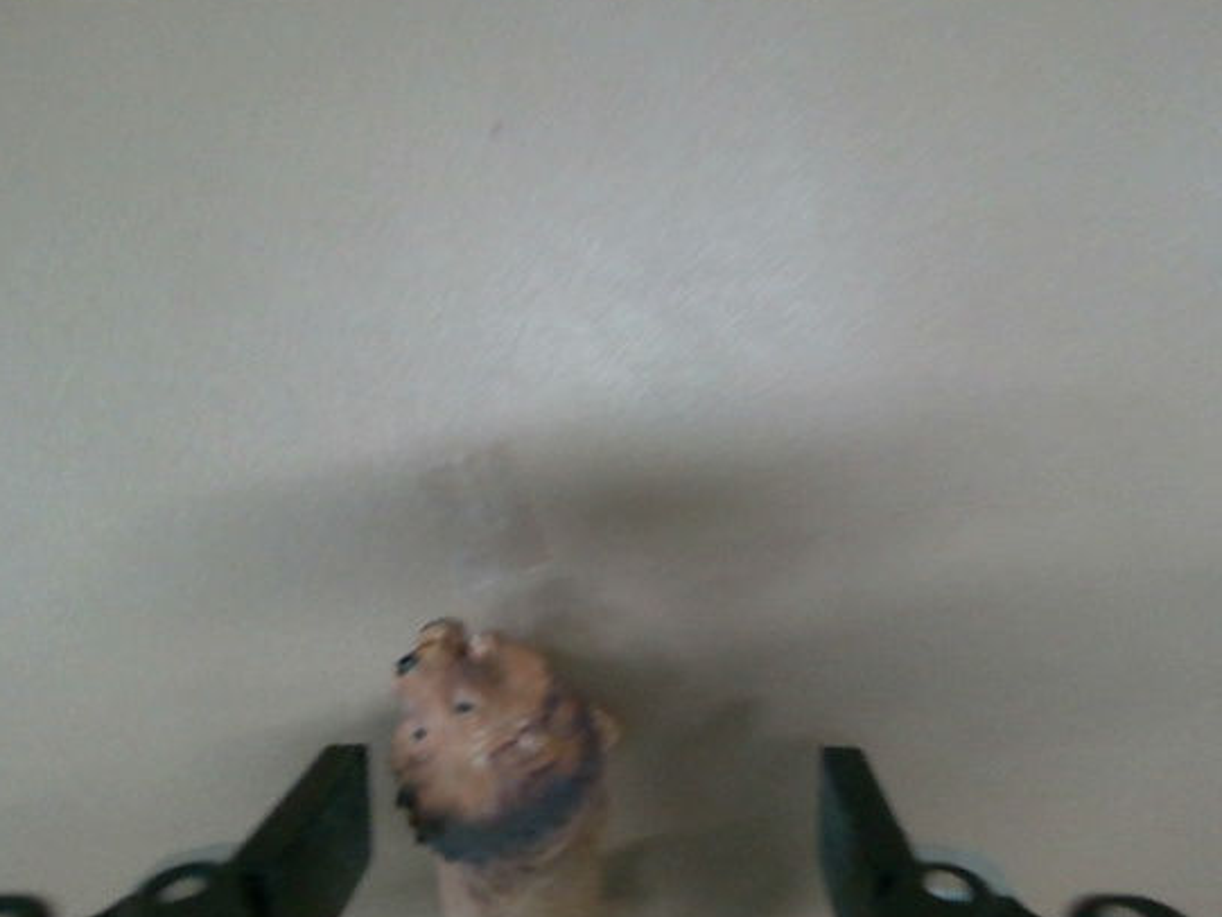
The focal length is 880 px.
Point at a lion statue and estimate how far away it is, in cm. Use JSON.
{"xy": [500, 787], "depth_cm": 13.6}
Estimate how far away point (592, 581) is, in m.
0.201
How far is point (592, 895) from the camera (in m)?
0.162
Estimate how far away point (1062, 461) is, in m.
0.203
